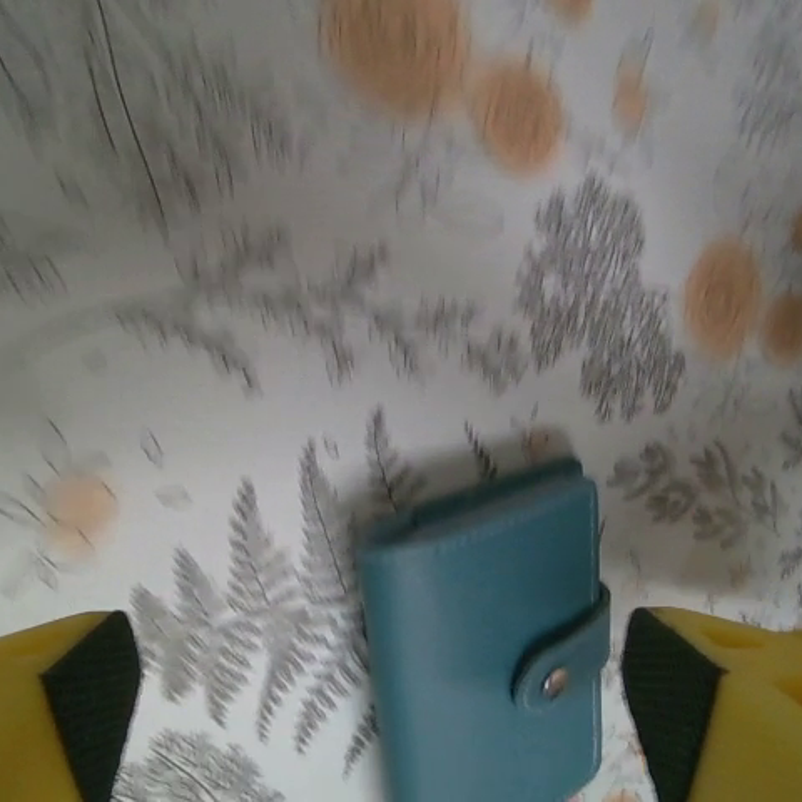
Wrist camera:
Give the depth of the card holder located at 485,597 relative to the camera. Use a full sentence. The card holder located at 485,597 lies at roughly 16.5 centimetres from the camera.
Is the card holder located at 485,597 to the gripper's left or to its right? Use a full sentence. To center on the card holder located at 485,597, the arm must translate right.
